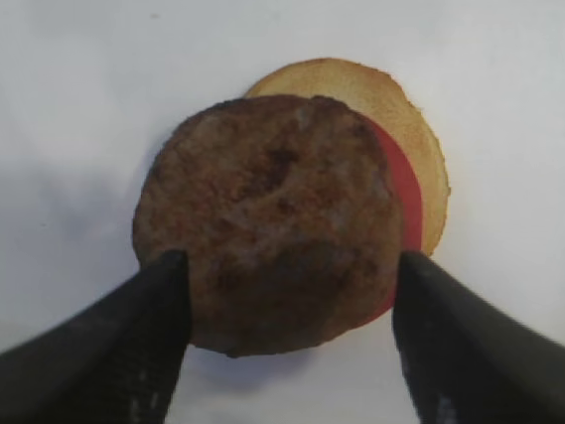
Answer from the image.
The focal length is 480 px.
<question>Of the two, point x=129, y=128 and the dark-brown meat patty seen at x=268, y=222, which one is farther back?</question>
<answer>point x=129, y=128</answer>
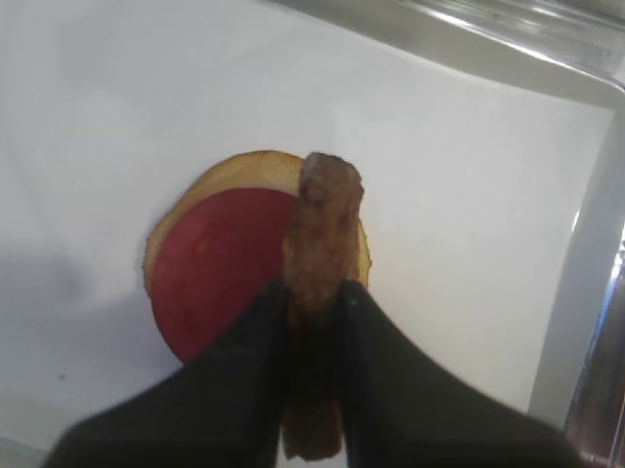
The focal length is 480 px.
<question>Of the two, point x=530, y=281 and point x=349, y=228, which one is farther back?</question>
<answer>point x=530, y=281</answer>
